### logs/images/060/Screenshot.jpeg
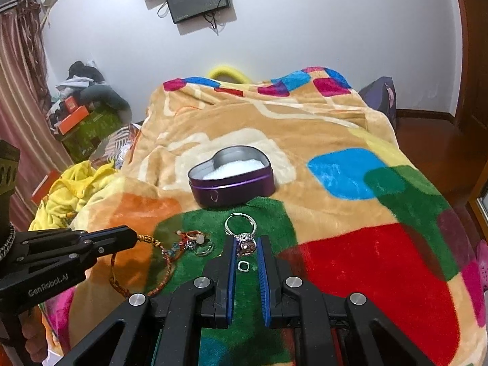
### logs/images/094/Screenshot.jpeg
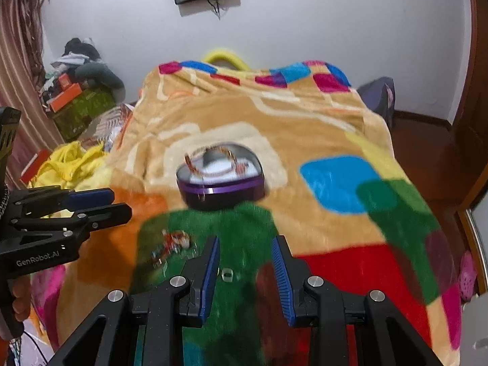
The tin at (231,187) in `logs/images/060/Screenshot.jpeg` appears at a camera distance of 0.222 m.
